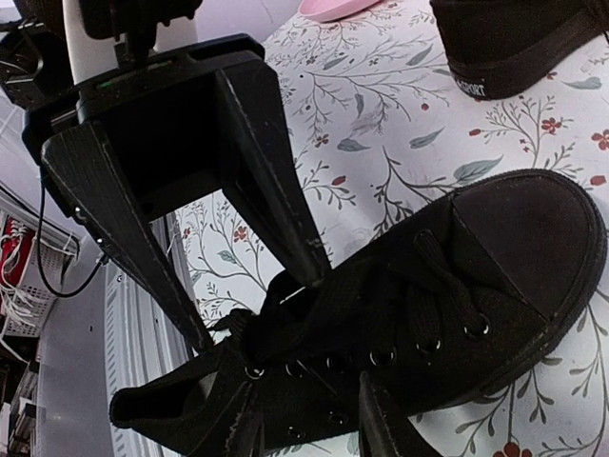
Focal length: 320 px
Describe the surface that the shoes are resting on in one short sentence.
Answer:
The shoes are on a white surface printed with leaves and small red flowers.
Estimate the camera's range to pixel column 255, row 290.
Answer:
Maybe 225 mm.
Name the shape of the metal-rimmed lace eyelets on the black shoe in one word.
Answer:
Round
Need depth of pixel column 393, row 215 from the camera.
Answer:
Looks like 188 mm.
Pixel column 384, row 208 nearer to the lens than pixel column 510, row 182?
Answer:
No.
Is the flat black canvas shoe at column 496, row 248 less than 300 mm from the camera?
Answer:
Yes.
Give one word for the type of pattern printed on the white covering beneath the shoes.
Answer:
Floral
